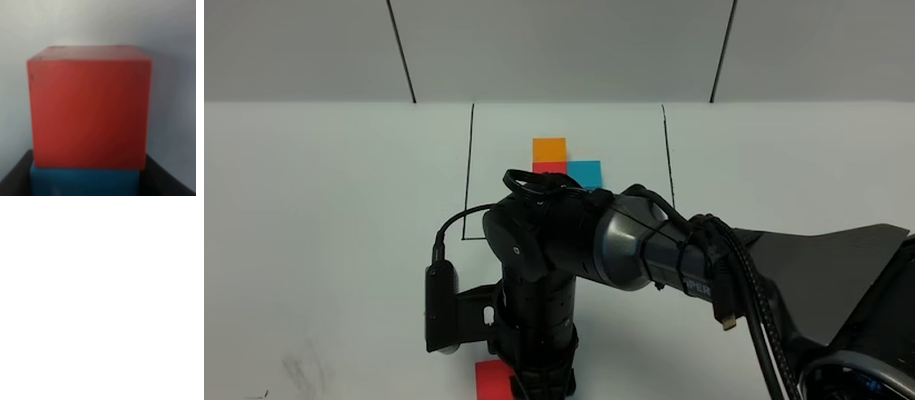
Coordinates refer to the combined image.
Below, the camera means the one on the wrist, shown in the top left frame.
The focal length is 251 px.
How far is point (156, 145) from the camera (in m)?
0.141
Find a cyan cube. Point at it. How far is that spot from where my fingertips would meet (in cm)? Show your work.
Where the fingertips would meet: at (78, 159), depth ~ 12.0 cm
Cyan cube: at (85, 182), depth ~ 10.8 cm
Ahead = object depth - fingertip depth = 10.8 - 12.0 = -1.2 cm
Right of the fingertips ~ 0.3 cm
Down from the fingertips ~ 0.7 cm
Distance = sqrt(ahead**2 + right**2 + down**2) = sqrt((-1.2)**2 + 0.3**2 + 0.7**2) = 1.4 cm
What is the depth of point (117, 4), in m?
0.119
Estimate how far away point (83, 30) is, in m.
0.123
